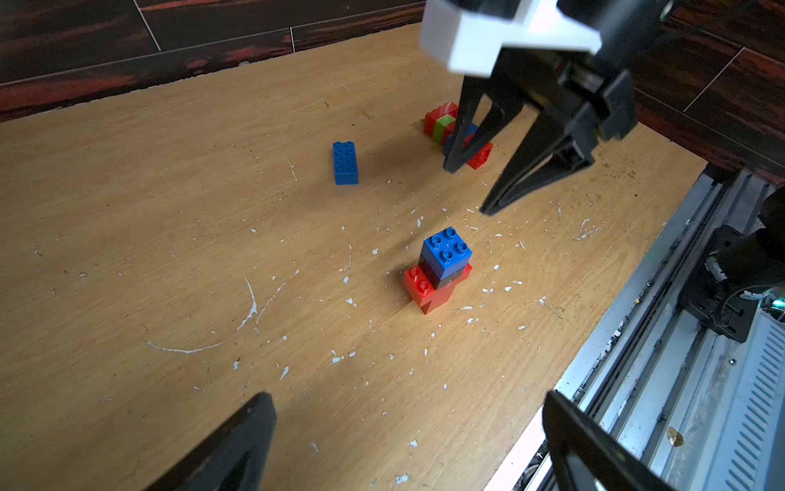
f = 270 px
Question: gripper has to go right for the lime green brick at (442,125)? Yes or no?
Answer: Yes.

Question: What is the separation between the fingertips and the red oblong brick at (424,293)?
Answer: I estimate 0.164 meters.

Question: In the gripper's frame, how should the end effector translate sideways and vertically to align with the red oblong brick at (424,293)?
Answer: In the gripper frame, pointing the fingers straight at the red oblong brick at (424,293) calls for a shift of 0.023 meters right and 0.064 meters down.

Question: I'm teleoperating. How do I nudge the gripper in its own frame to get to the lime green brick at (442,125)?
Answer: Move 0.069 meters right, 0.052 meters up and 0.415 meters forward.

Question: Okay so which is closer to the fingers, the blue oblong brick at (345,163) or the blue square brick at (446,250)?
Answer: The blue square brick is closer.

